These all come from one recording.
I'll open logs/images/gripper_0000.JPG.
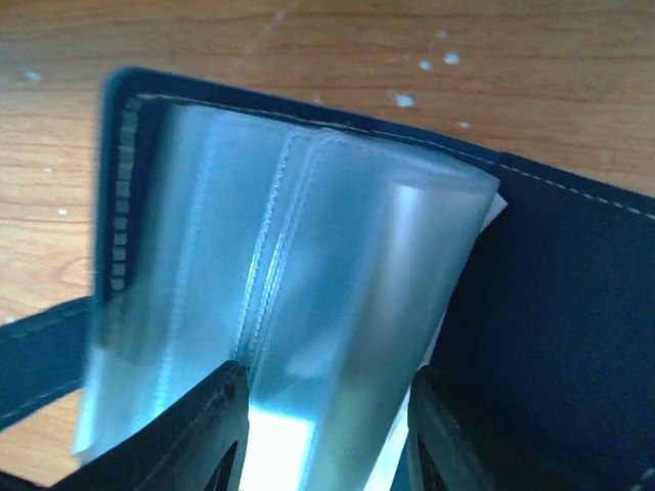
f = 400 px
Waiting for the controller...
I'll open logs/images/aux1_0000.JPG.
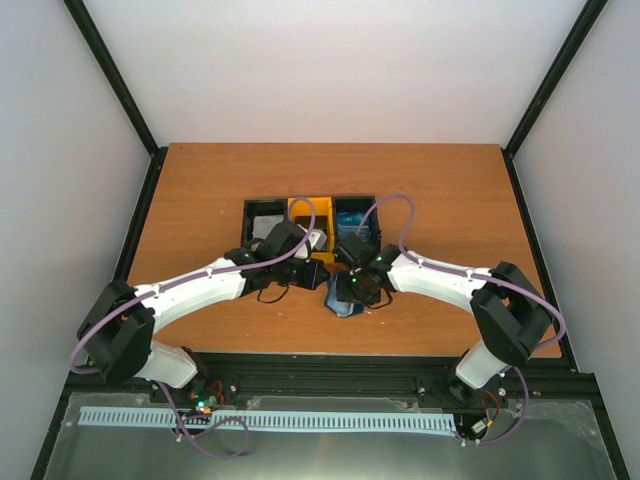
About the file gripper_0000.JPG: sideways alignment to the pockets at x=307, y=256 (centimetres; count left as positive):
0.5
